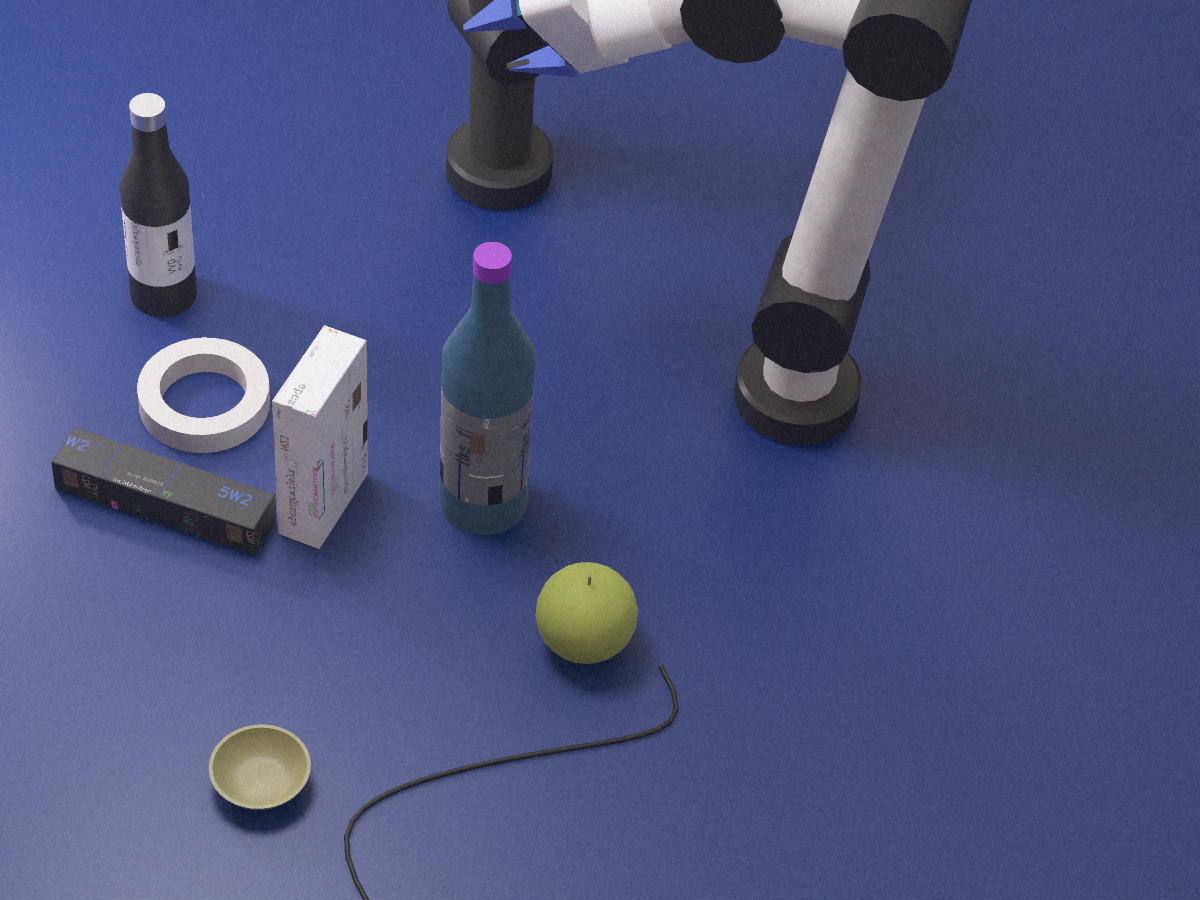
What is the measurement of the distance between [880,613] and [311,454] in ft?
1.630

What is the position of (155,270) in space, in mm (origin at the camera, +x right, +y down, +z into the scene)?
(-395, -160, 2532)

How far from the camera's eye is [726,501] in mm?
2473

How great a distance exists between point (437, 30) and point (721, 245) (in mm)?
400

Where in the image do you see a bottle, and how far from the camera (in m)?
[156, 216], 2.482 m

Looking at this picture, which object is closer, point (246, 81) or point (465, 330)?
point (465, 330)

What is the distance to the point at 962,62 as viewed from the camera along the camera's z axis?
2867 millimetres

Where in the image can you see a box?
(321, 436)

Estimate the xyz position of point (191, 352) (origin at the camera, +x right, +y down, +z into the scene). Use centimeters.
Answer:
(-36.1, -8.6, 252.0)

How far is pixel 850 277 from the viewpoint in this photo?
2.394 m

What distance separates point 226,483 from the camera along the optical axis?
2.409 m

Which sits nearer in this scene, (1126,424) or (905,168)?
(1126,424)

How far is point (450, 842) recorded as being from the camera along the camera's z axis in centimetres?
223.0

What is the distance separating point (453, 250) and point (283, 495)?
1.237ft

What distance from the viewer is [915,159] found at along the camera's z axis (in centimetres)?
277.0

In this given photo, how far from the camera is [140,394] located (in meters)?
2.484

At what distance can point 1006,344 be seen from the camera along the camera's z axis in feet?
8.578

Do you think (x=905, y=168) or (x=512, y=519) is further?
(x=905, y=168)

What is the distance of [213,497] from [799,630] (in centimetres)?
50.5
